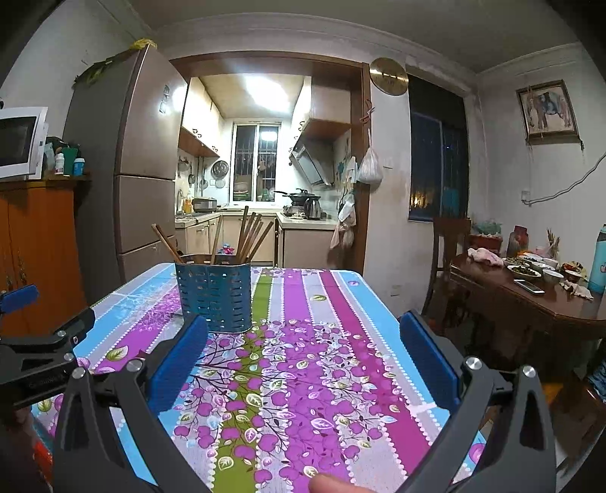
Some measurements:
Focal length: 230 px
Estimate the distance from the camera to the spot at pixel (x=351, y=54). I need it in m. Format: JSON
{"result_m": 1.33}

Does the spot at pixel (x=199, y=294) appear closer to the camera than the spot at pixel (x=490, y=244) in this picture? Format: JSON
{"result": true}

I need to know if the spot at pixel (x=404, y=149) is closer than 4 m to the camera. Format: JSON
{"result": true}

camera to the spot at pixel (x=480, y=231) distance pls
I need it in m. Format: JSON
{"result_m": 1.63}

Tell me how far into the scene the spot at pixel (x=452, y=156) sits, measured from the camera. I need it in m. Format: JSON
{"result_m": 1.75}

Q: distance between the spot at pixel (x=452, y=156) and the spot at pixel (x=480, y=231) (m)? Format: JSON
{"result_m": 0.76}

What is the Euclidean distance between the spot at pixel (x=351, y=54) and the spot at pixel (x=404, y=149) (m)? Format: JSON
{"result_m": 0.91}

For this image, determine the depth of the spot at pixel (x=420, y=299). I need it in m. Format: JSON
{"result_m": 1.89}

